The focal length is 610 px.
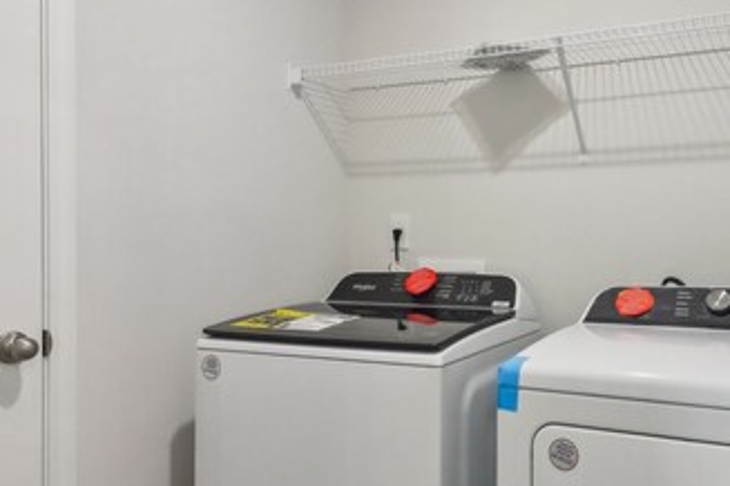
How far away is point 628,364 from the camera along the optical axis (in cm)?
112

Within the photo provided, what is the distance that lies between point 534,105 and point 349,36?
2.80ft

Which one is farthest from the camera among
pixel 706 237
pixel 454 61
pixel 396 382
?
pixel 454 61

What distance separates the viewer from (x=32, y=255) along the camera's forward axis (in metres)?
1.57

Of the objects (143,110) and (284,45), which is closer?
(143,110)

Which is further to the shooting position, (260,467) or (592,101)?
(592,101)

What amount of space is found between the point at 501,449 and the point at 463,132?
4.28 ft

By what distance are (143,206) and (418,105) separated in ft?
3.38

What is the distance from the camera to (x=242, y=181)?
2.08 meters

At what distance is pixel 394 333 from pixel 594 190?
0.92 m

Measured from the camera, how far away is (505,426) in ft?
3.95

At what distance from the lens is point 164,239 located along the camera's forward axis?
1849 millimetres

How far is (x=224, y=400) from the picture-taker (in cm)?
164

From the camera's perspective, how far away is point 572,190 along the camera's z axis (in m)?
1.97

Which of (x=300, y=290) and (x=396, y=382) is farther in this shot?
(x=300, y=290)

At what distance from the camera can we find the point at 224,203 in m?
2.01

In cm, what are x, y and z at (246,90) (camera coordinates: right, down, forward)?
(-35, -49, 210)

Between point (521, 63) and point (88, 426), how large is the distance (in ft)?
5.44

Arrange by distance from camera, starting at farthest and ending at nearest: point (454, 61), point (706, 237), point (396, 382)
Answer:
point (454, 61)
point (706, 237)
point (396, 382)

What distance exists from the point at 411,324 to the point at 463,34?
1.17 m

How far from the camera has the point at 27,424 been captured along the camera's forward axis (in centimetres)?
156

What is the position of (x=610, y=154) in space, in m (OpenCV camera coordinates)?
(0.82, -0.30, 1.90)

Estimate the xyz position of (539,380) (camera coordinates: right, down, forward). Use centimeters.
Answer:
(35, 28, 117)
